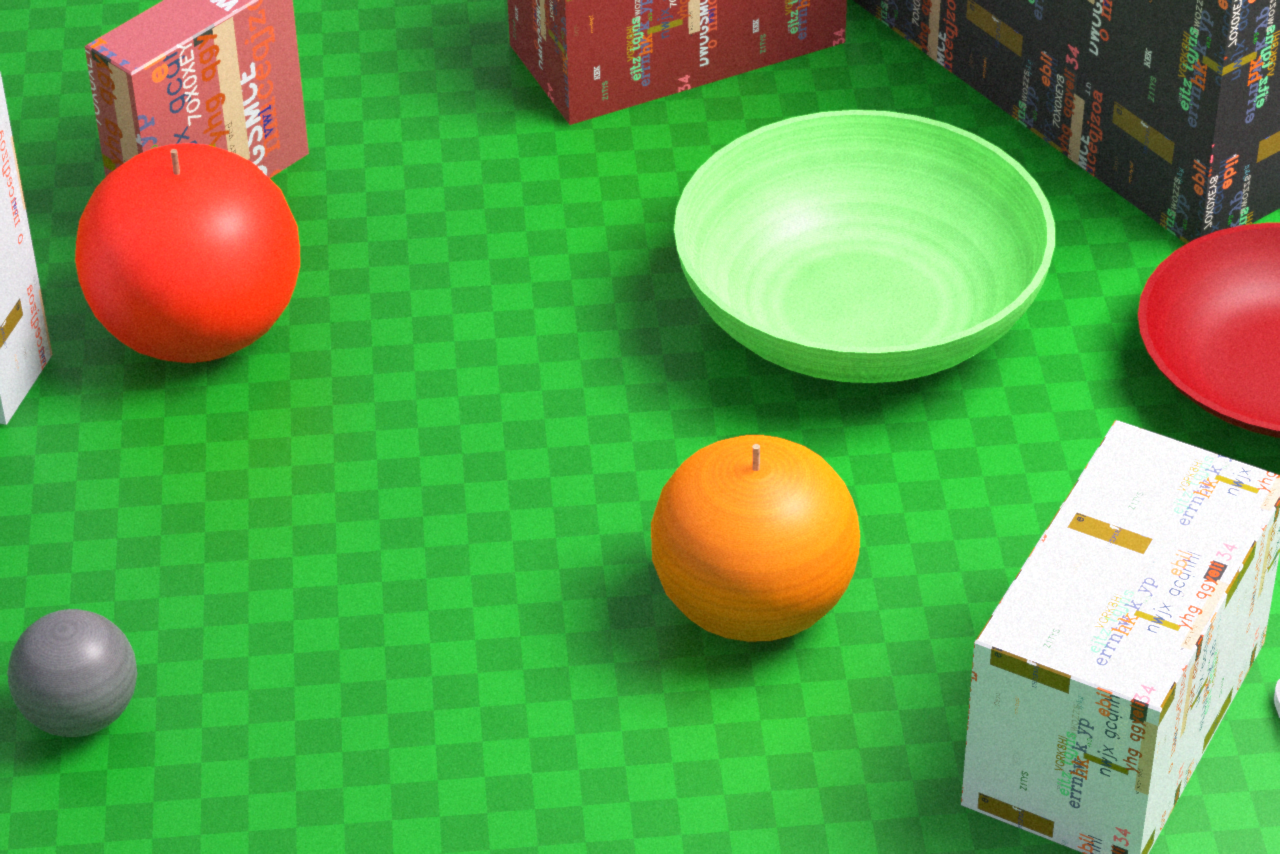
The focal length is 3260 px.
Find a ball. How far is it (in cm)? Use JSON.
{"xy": [72, 673], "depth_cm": 107.4}
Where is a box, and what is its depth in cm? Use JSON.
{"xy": [1122, 643], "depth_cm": 101.9}
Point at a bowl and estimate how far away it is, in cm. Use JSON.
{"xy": [864, 243], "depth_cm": 127.9}
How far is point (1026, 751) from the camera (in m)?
1.041
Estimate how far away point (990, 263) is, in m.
1.256
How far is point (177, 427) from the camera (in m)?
1.214
